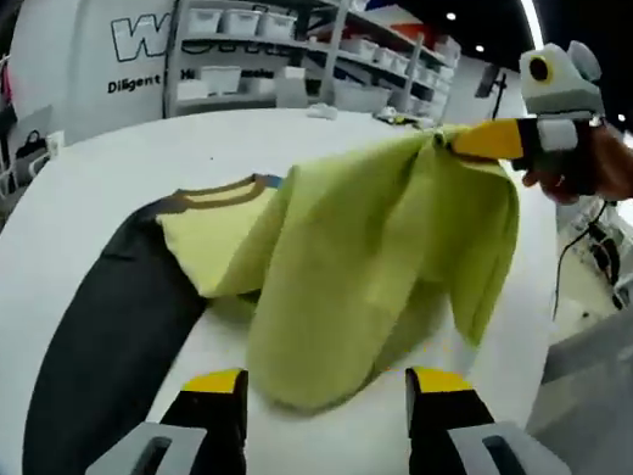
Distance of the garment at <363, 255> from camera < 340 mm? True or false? true
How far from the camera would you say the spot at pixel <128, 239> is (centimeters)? Roughly 23.1 cm from the viewpoint.
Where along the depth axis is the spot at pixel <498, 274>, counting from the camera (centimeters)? Close to 14.2 cm.
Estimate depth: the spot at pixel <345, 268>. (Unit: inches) 5.4 in, roughly.
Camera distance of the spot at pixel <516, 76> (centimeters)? The camera is 342.3 cm from the spot at pixel <516, 76>.
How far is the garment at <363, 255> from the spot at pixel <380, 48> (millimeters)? Around 3368 mm.
